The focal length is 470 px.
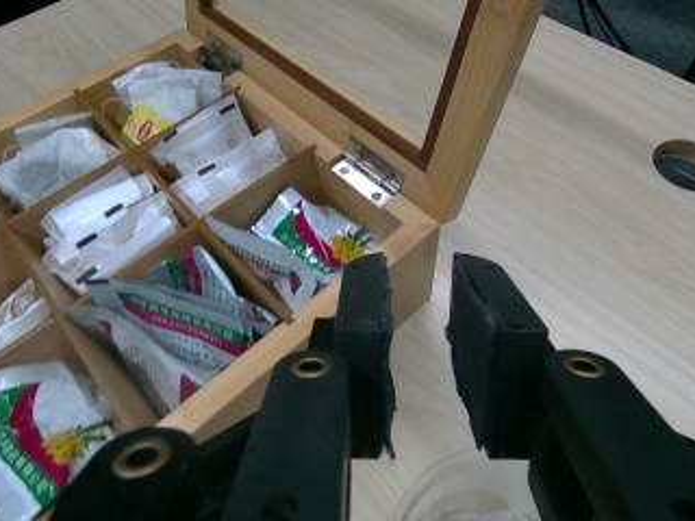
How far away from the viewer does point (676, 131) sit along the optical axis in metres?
0.334

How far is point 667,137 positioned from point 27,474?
417 mm

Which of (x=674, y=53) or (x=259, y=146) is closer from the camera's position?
(x=259, y=146)

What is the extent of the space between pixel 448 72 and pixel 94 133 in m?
0.212

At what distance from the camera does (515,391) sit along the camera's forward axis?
0.250 ft

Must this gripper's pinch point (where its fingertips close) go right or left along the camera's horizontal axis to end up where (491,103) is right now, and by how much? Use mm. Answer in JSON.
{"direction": "right", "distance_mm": 39}

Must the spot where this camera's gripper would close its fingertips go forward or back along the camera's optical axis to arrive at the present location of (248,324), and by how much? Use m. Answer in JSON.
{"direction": "forward", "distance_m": 0.084}

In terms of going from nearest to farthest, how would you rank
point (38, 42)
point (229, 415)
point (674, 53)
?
point (229, 415), point (38, 42), point (674, 53)

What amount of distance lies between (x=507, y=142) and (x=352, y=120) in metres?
0.156

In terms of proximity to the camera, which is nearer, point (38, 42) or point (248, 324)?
point (248, 324)

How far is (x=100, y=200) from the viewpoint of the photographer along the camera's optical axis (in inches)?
10.02

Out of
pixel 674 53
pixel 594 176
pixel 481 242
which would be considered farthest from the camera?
pixel 674 53

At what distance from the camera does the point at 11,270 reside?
0.253 m

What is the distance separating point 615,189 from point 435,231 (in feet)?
0.570

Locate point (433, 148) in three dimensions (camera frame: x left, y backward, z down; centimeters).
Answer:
(-3.8, -20.4, -4.9)

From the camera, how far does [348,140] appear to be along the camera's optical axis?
0.795 feet

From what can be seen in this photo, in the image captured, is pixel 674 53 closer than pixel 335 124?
No

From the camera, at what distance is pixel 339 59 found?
0.406m

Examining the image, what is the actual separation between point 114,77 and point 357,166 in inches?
6.74

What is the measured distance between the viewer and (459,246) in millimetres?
297

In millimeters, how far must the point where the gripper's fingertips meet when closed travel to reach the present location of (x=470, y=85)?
104

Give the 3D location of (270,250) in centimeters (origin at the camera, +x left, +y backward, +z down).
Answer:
(3.5, -21.9, -0.4)

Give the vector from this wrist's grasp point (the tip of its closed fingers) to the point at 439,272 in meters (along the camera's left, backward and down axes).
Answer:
(-0.041, -0.176, 0.001)

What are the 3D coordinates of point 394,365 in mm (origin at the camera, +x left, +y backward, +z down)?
(-26, -259, 58)

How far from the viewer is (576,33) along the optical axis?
40.4cm

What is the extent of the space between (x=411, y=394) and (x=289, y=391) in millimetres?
198

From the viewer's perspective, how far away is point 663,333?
0.255m
